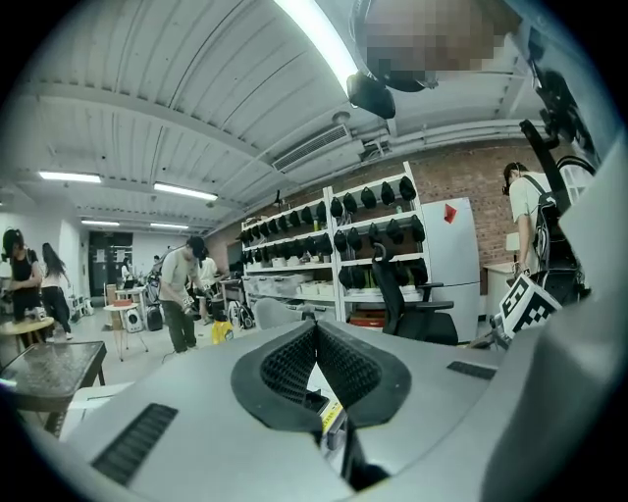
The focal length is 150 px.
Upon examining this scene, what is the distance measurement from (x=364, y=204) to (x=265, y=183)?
2.554 meters

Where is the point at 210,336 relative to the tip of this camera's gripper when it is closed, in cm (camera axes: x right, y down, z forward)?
(-109.8, 88.4, 114.3)

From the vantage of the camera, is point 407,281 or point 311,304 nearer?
point 407,281

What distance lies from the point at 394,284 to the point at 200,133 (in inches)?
109.91

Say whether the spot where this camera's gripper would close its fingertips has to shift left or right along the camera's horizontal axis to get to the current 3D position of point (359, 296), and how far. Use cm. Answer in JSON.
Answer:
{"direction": "right", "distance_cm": 55.3}

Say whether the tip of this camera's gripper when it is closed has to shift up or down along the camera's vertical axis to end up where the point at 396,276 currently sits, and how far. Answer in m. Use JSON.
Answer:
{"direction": "down", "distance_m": 0.233}

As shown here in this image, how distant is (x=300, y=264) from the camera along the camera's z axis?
223.1 centimetres

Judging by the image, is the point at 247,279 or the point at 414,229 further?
the point at 247,279

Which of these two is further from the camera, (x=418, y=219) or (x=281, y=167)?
(x=281, y=167)

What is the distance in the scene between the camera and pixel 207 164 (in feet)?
6.977

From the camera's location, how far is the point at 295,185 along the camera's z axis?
2.989m

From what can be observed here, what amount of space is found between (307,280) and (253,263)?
1.142m

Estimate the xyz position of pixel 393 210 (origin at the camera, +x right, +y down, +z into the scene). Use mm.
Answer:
(1224, -586, 2051)

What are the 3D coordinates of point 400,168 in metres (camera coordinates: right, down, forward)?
(1.418, -1.310, 2.023)

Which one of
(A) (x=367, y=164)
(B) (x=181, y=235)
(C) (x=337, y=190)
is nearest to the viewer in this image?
(A) (x=367, y=164)

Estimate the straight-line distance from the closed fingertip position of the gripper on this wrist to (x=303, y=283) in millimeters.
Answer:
2172

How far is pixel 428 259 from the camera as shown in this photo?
1311mm

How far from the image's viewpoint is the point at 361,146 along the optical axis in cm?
186.3

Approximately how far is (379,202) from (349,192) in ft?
2.272

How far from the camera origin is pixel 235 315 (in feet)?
8.128

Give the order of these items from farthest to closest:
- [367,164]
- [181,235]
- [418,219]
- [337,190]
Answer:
1. [181,235]
2. [337,190]
3. [367,164]
4. [418,219]

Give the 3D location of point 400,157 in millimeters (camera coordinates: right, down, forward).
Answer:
(1446, -1514, 2010)

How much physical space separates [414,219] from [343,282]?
41.14 inches

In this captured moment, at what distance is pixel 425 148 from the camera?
1.761 meters

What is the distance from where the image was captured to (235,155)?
2115 millimetres

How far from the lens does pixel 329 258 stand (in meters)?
1.983

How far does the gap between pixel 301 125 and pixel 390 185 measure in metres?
1.488
